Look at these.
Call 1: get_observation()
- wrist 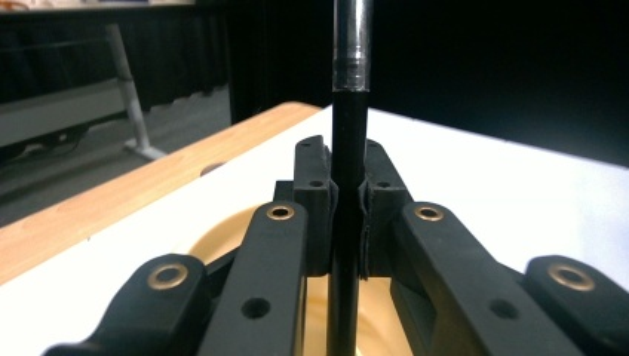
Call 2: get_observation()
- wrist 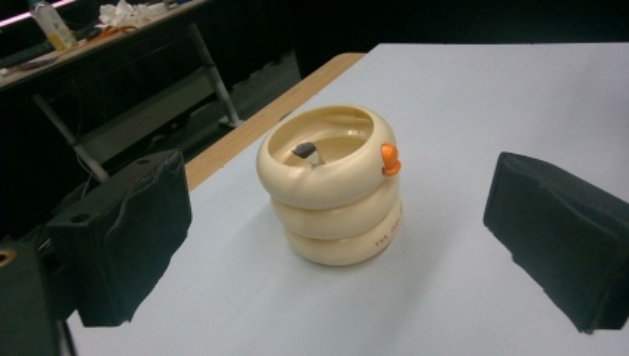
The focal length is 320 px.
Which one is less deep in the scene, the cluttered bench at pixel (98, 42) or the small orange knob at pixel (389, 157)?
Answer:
The nearer one is the small orange knob.
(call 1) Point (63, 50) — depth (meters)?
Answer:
1.468m from the camera.
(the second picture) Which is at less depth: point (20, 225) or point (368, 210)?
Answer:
Point (368, 210) is closer.
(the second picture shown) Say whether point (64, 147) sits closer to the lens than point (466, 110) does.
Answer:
No
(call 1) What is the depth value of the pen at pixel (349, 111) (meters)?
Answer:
Close to 0.077m.
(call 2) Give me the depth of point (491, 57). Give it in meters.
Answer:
Its depth is about 0.472m.
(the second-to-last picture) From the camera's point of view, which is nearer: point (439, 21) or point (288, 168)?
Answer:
Point (288, 168) is closer to the camera.
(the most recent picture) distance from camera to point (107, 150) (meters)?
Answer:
1.526m or so.
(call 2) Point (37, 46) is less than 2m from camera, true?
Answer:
Yes
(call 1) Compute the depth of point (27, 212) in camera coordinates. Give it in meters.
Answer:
Estimated at 1.273m.
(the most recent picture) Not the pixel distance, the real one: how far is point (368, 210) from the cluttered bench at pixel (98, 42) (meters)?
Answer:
The distance is about 1.146m.
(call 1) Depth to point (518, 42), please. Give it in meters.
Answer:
Around 0.585m.
